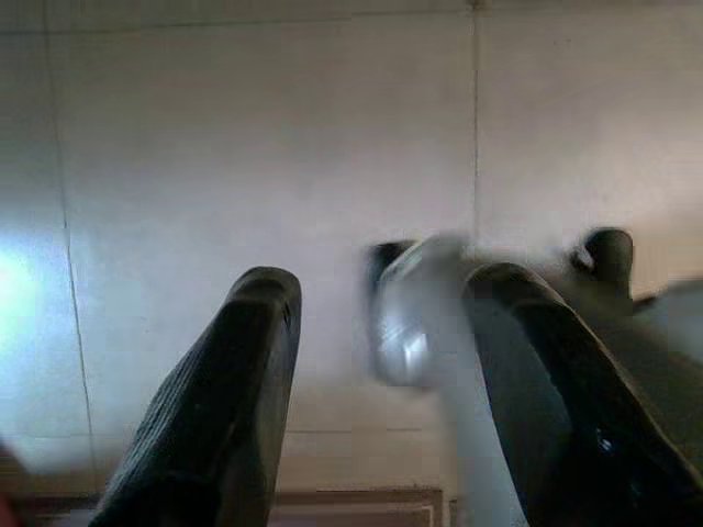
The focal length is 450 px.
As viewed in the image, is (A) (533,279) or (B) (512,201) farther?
(B) (512,201)

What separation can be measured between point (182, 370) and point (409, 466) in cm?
66.5

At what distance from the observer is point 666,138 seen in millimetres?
583

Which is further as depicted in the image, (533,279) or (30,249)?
(30,249)

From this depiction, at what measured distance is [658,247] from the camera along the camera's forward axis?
60.0 centimetres

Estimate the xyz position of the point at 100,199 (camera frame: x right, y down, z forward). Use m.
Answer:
(-0.362, -0.092, 0.635)

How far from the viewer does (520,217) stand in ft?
1.965

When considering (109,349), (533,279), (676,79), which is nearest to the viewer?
(533,279)

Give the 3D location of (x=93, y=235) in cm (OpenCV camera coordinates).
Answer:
(-37.7, -4.1, 64.4)

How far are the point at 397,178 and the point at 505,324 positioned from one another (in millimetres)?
537

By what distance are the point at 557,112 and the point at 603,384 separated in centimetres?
60.5

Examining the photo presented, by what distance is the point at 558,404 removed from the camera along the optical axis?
0.206 ft

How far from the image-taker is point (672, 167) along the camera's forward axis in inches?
23.15

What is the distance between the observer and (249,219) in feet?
2.049

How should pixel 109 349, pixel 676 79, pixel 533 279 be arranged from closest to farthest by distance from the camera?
pixel 533 279 → pixel 676 79 → pixel 109 349

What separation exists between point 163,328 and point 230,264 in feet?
0.465

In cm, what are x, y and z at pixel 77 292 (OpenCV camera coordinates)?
(-41.0, 4.2, 65.9)

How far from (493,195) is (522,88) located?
0.141 meters

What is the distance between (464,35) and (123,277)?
1.882 feet

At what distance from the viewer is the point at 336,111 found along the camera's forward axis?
1.949 feet

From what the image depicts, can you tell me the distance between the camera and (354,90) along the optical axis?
58.9 cm

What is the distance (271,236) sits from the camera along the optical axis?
627 millimetres

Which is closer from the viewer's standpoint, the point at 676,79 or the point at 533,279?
the point at 533,279
